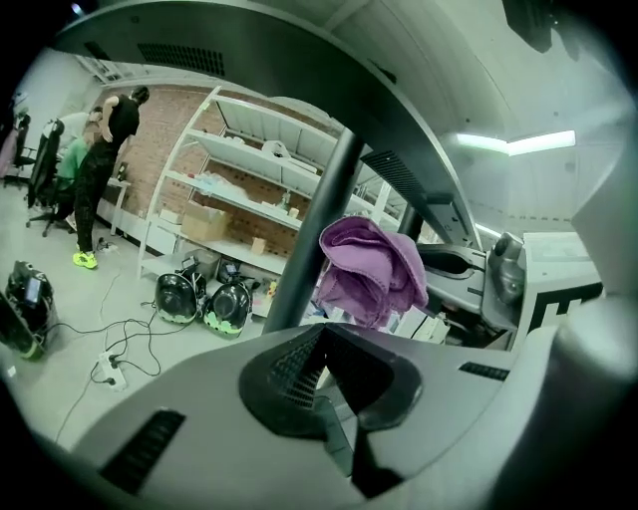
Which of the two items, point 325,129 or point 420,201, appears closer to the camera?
point 420,201

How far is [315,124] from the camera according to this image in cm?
162.7

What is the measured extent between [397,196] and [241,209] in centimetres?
191.8

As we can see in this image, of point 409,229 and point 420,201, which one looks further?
point 409,229

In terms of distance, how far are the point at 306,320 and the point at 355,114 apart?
151.3 centimetres

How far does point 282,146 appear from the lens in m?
1.177

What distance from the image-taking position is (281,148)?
1181 millimetres

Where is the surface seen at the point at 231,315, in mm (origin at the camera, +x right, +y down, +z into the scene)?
(-618, 436, 916)

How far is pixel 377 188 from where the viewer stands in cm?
180.1

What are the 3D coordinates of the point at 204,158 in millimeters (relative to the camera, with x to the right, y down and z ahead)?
(-1383, -1116, 1367)

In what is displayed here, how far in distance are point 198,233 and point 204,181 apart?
1.433 ft

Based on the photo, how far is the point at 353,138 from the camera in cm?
17.7

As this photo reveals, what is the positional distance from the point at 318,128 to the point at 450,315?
7.460 feet

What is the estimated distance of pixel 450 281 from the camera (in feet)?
0.331

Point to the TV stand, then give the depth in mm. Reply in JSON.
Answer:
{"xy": [314, 233], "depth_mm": 184}

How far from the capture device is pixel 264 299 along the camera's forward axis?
55.07 inches

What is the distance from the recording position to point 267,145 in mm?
1101

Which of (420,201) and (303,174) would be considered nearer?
(420,201)
